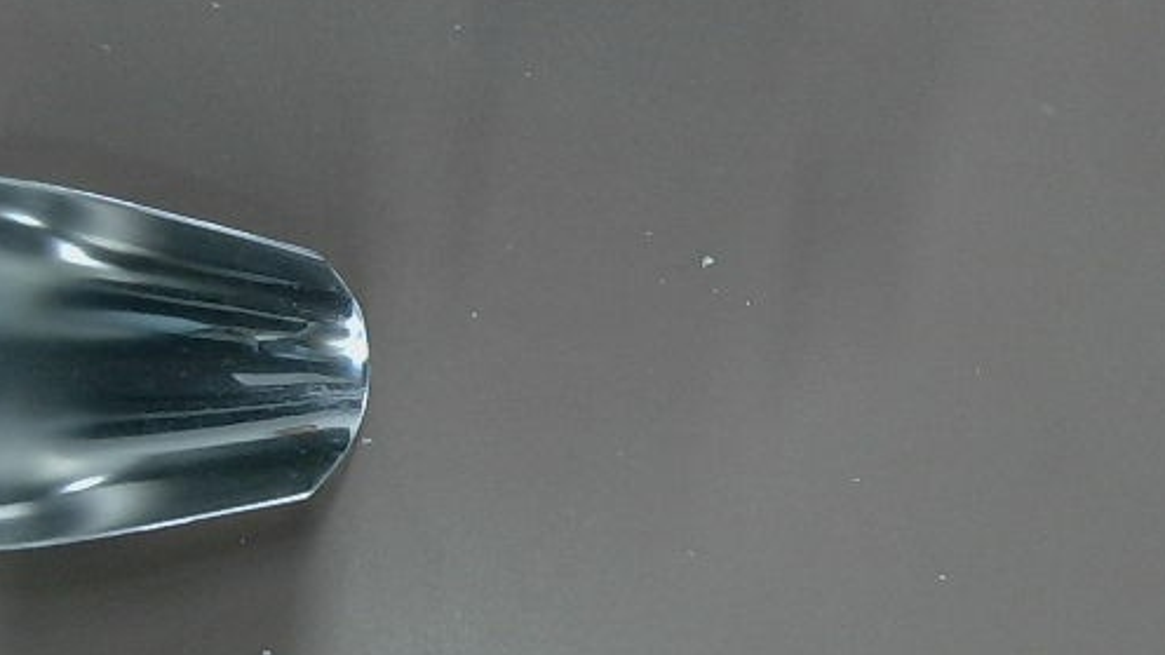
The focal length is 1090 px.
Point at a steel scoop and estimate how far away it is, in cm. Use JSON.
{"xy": [22, 365], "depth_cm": 30.2}
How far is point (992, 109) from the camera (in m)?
0.320
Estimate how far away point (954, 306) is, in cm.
32.5
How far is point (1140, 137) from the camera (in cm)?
32.2
